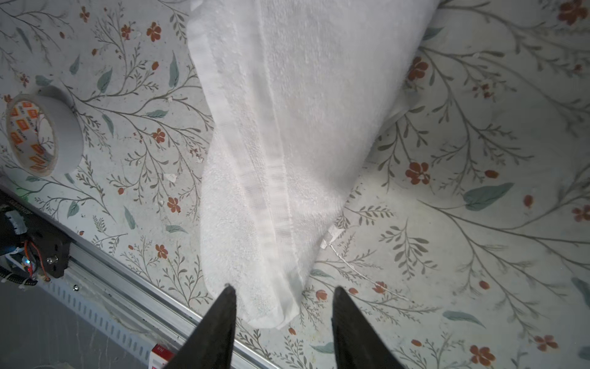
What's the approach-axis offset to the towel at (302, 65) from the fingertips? 8.2 cm
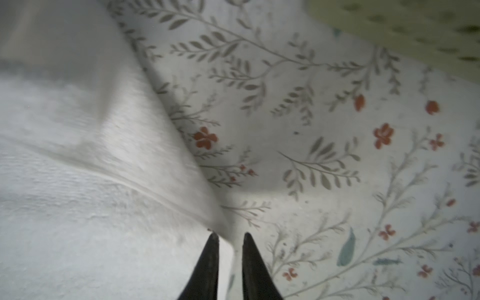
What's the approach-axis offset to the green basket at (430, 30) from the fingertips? 3.1 cm
